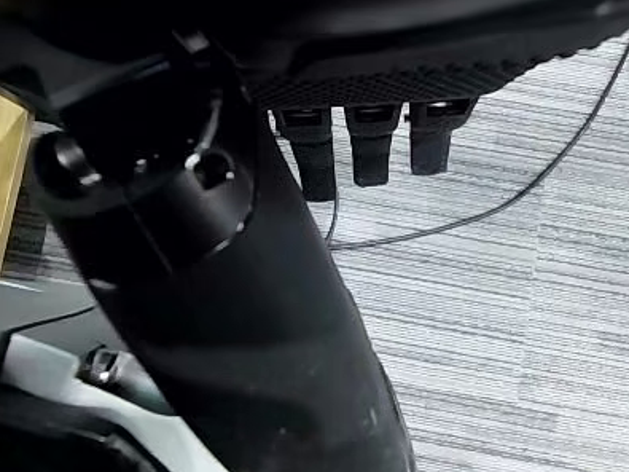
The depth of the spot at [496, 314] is 567 mm.
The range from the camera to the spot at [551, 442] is 550 mm.
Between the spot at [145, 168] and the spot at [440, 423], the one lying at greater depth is the spot at [440, 423].
